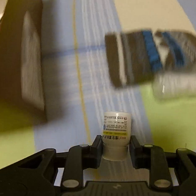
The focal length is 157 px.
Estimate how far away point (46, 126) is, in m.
0.18
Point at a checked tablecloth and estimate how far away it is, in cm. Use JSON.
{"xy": [162, 9], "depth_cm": 25.8}
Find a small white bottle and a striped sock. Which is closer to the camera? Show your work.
Small white bottle: pixel (115, 133), depth ≈ 13.6 cm
Striped sock: pixel (154, 56), depth ≈ 17.6 cm
Comparison: 13.6 < 17.6
Closer: small white bottle
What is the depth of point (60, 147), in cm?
17.1
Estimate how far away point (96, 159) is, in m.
0.10
